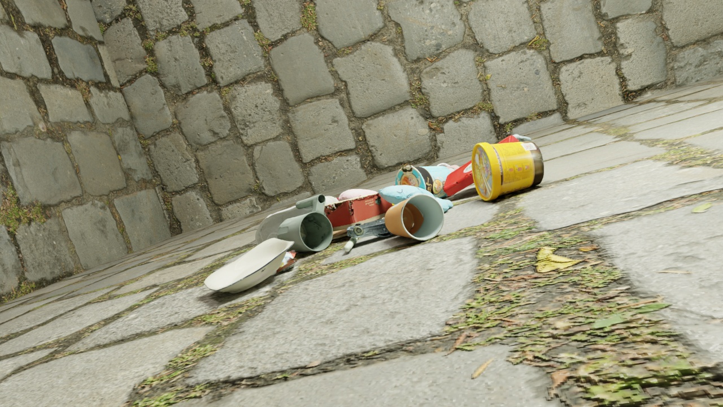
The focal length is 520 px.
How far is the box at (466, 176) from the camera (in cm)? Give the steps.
Edge pixels: (443, 191), (527, 136)
True size across the view ≈ 23.5 cm
Size in the image = √((527 − 443)² + (191 − 136)²) = 100 px
Depth = focal length × true size ÷ size in the image = 520 × 23.5 ÷ 100 = 122.2 cm
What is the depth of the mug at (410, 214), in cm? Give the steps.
Edge pixels: (384, 217), (443, 217)
True size across the view ≈ 10.6 cm
Size in the image = 443 − 384 = 59 px
Depth = focal length × true size ÷ size in the image = 520 × 10.6 ÷ 59 = 93.4 cm
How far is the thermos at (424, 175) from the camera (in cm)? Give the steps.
Edge pixels: (399, 170), (459, 167)
True size across the view ≈ 16.4 cm
Size in the image = √((459 − 399)² + (170 − 167)²) = 60 px
Depth = focal length × true size ÷ size in the image = 520 × 16.4 ÷ 60 = 142.1 cm
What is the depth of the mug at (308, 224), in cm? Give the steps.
Edge pixels: (314, 195), (314, 252)
True size across the view ≈ 12.2 cm
Size in the image = 252 − 195 = 57 px
Depth = focal length × true size ÷ size in the image = 520 × 12.2 ÷ 57 = 111.3 cm
